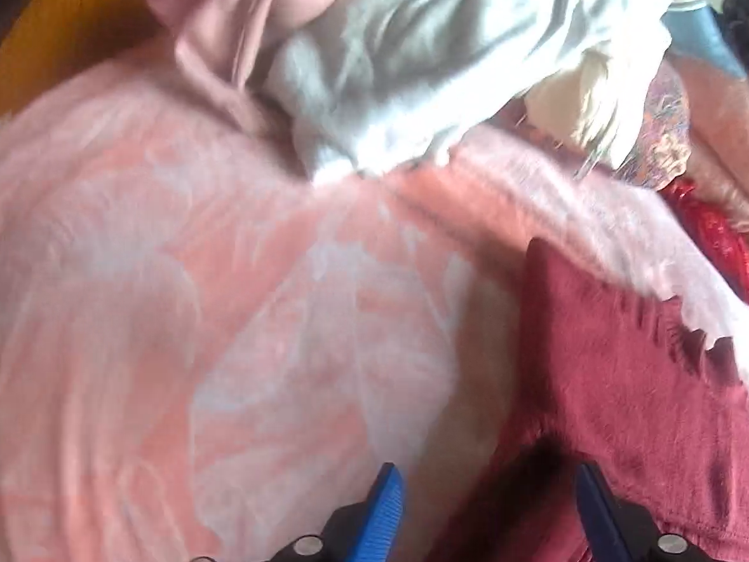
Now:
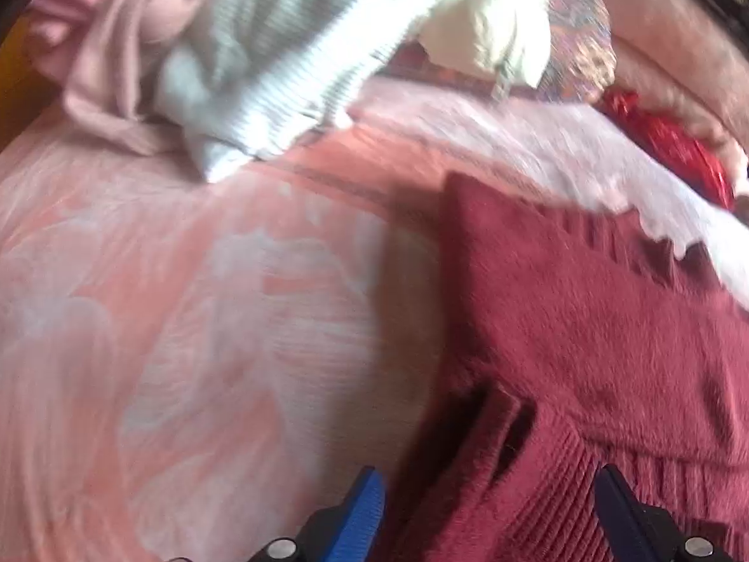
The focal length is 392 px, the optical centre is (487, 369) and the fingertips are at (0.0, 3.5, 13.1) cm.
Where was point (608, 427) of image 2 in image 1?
[634, 490]
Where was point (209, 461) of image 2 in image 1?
[289, 455]
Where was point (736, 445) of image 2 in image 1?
[730, 524]
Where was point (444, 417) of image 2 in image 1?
[506, 460]
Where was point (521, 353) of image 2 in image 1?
[579, 416]
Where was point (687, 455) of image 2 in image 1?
[690, 525]
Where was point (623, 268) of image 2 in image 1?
[663, 353]
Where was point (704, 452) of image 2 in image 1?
[704, 524]
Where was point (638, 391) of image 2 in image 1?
[661, 464]
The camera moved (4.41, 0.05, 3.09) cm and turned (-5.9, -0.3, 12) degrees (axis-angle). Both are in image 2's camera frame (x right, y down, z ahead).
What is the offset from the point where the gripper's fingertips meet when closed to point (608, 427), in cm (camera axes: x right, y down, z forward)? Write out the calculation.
Match in image 1: (634, 490)
Lens distortion: too large to triangulate
Depth ≈ 22.1 cm
Right of the camera ≈ 7.1 cm
Down from the camera ≈ 3.4 cm
From the fingertips = (right, down, depth) - fingertips = (7.1, 3.4, 22.1) - (0.0, 3.5, 13.1) = (7.1, -0.1, 9.0) cm
Is that point where the fingertips would close? no
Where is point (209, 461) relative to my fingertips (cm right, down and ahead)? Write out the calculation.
Match in image 1: (289, 455)
Lens distortion: too large to triangulate
Depth ≈ 15.0 cm
Right of the camera ≈ -13.4 cm
Down from the camera ≈ 4.5 cm
From the fingertips = (right, down, depth) - fingertips = (-13.4, 4.5, 15.0) - (0.0, 3.5, 13.1) = (-13.4, 1.0, 1.9) cm
Is that point where the fingertips would close? no
